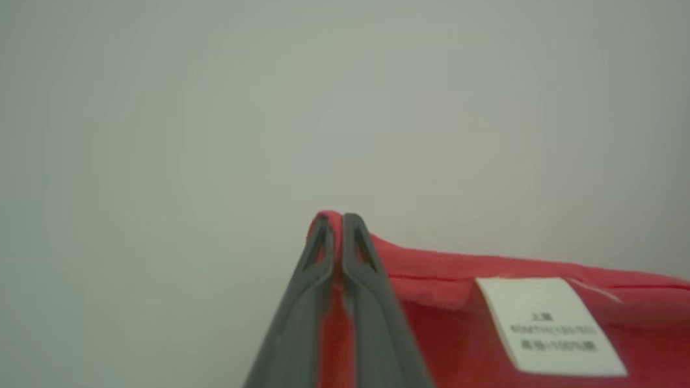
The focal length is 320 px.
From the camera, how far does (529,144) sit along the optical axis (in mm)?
378

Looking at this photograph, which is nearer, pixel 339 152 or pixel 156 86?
pixel 156 86

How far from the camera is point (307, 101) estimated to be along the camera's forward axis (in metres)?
0.263

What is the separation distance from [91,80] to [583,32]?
490mm

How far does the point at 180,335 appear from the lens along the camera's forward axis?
26.9cm

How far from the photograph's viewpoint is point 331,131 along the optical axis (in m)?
0.282

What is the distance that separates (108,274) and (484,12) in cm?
42.8

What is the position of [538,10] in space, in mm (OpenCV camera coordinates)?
(206, -197, 348)

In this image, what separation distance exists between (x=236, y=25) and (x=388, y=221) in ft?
0.660

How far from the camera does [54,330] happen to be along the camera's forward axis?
0.235m

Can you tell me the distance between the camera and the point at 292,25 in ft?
0.807

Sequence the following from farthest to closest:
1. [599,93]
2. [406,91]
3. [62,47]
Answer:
[599,93], [406,91], [62,47]

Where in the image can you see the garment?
(664, 357)

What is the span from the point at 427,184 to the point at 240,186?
0.657ft

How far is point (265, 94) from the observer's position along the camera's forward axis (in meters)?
0.248

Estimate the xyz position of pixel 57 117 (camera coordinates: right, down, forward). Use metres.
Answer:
(-0.211, -0.057, 0.220)

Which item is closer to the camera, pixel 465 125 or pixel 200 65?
pixel 200 65

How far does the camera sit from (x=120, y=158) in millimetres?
232
